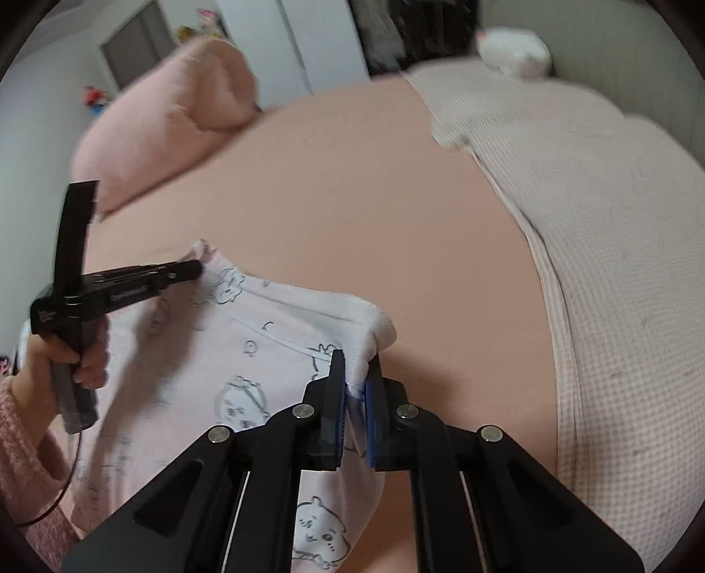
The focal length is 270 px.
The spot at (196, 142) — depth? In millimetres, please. 677
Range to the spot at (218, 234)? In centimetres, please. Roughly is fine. 37
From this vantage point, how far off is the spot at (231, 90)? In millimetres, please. 750
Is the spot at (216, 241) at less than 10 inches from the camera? no
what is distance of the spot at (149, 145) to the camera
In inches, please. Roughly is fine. 23
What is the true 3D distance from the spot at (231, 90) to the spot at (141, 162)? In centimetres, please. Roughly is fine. 42
